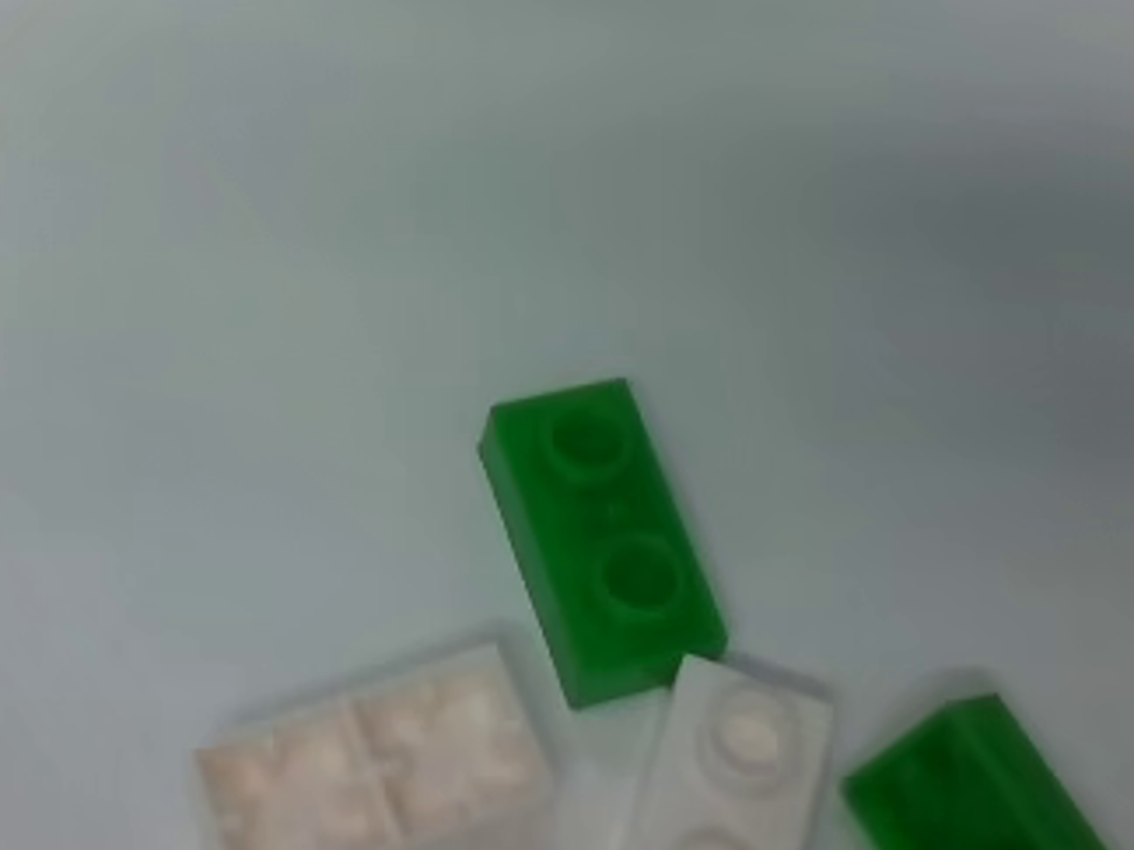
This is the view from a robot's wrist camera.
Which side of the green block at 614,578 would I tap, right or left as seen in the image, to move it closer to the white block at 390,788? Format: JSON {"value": "right"}
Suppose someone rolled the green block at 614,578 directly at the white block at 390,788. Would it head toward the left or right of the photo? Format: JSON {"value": "left"}
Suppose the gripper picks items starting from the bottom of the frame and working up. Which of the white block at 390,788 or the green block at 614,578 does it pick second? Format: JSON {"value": "the green block"}
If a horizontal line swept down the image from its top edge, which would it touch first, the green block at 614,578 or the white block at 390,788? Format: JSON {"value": "the green block"}
